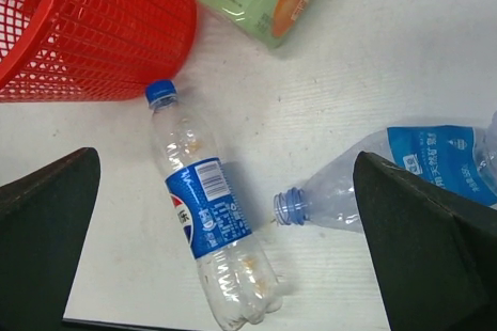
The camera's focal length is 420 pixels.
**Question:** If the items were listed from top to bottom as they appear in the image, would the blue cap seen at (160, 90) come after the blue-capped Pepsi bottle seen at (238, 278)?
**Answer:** No

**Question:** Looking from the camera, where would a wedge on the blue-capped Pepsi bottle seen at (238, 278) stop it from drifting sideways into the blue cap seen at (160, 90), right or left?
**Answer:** Left

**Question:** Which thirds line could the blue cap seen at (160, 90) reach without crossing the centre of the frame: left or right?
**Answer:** Left

